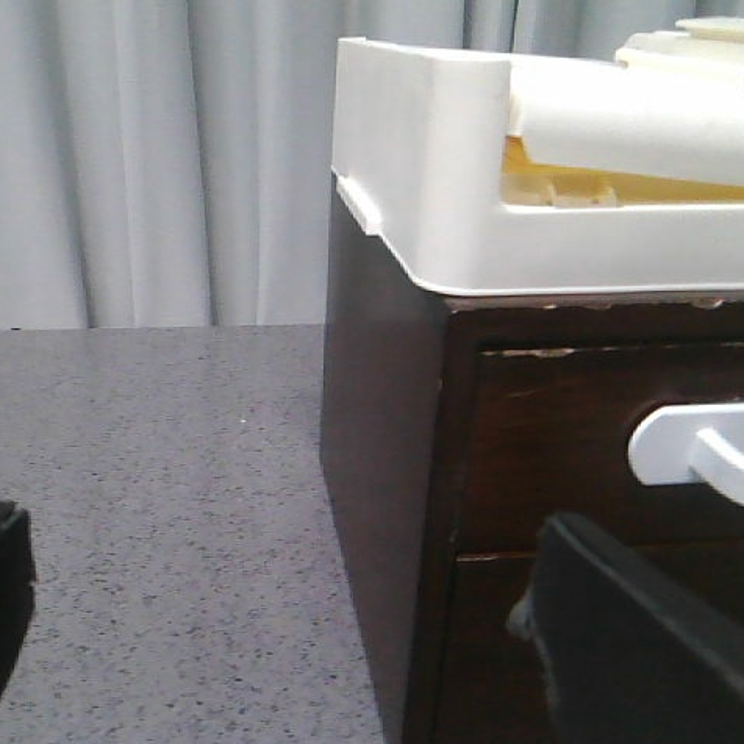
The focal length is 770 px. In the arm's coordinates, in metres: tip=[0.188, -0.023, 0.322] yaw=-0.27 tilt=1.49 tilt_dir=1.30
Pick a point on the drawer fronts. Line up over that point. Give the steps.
Drawer fronts: at (550, 452)
Going straight down, the gripper lands: below the picture
Gap right in the picture ≈ 0.092 m
Gap up in the picture ≈ 0.129 m
Picture right, in the arm's axes = (cos(yaw), sin(yaw)) = (cos(-0.27), sin(-0.27)) = (0.964, -0.267)
Picture up, in the arm's axes = (-sin(yaw), cos(yaw)) = (0.267, 0.964)
Move = gap right · picture right + gap up · picture up = 0.092 · (0.964, -0.267) + 0.129 · (0.267, 0.964) = (0.123, 0.100) m
Goal = tip + move = (0.188, -0.023) + (0.123, 0.100) = (0.311, 0.077) m
Distance to move = √(0.123² + 0.100²) = 0.159 m
Lined up already (within 0.02 m)? 0.159 ≥ 0.02, so no
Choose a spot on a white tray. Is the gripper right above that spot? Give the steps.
White tray: at (535, 171)
Going straight down, the gripper lands: below the picture
Gap right in the picture ≈ 0.081 m
Gap up in the picture ≈ 0.149 m
Picture right, in the arm's axes = (cos(yaw), sin(yaw)) = (cos(-0.27), sin(-0.27)) = (0.964, -0.267)
Picture up, in the arm's axes = (-sin(yaw), cos(yaw)) = (0.267, 0.964)
Move = gap right · picture right + gap up · picture up = 0.081 · (0.964, -0.267) + 0.149 · (0.267, 0.964) = (0.118, 0.122) m
Goal = tip + move = (0.188, -0.023) + (0.118, 0.122) = (0.306, 0.099) m
Distance to move = √(0.118² + 0.122²) = 0.170 m
Lined up (within 0.02 m)? 0.170 ≥ 0.02, so no
